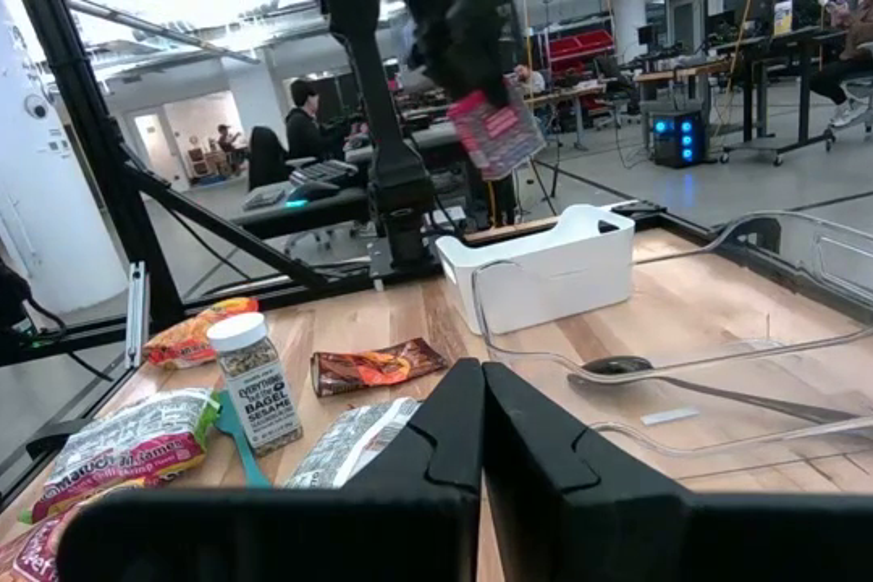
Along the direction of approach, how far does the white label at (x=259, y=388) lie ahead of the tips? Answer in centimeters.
26.8

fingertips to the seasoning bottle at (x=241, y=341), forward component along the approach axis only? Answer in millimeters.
264

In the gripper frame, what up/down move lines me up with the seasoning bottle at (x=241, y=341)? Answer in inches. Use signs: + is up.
-4.6

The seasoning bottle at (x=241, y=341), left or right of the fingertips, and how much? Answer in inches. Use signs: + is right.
-6.2

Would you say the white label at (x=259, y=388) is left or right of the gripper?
left

